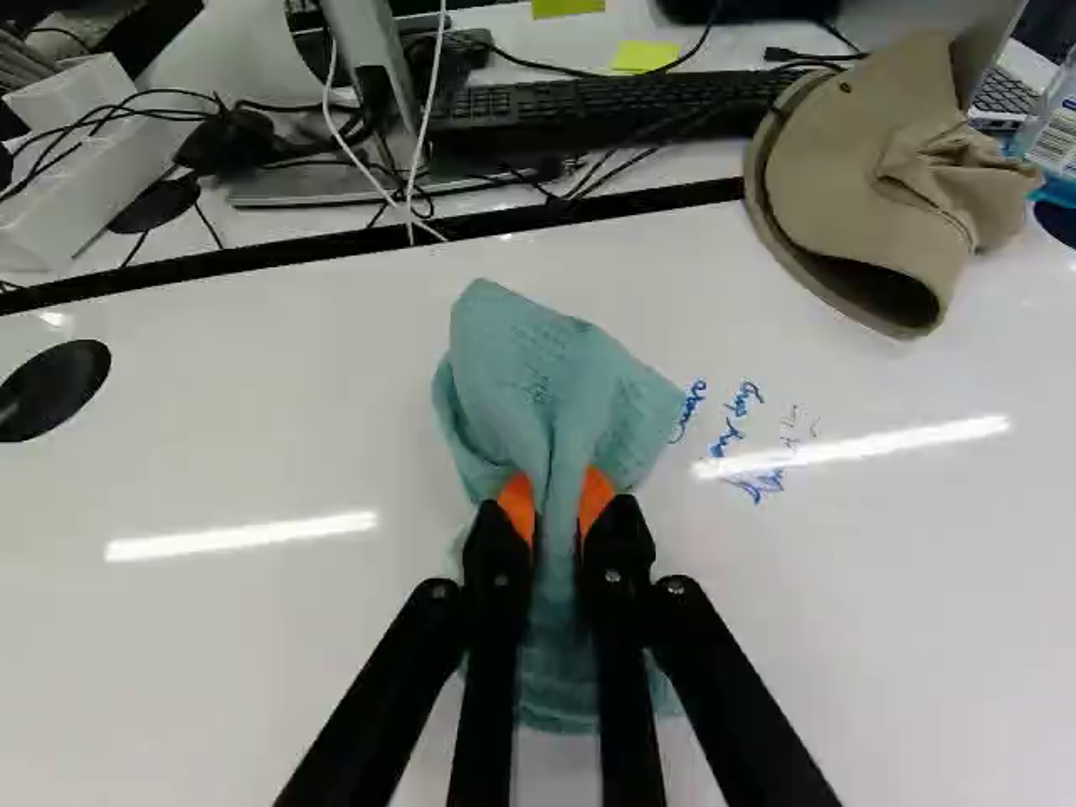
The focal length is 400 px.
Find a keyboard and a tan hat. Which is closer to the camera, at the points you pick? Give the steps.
Keyboard: at (479, 121), depth ≈ 36.0 cm
Tan hat: at (876, 192), depth ≈ 30.7 cm
Comparison: 30.7 < 36.0
Answer: tan hat
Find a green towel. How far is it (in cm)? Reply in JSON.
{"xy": [540, 394], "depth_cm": 16.2}
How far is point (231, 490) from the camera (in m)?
0.223
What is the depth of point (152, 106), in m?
0.386
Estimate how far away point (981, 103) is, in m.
0.376
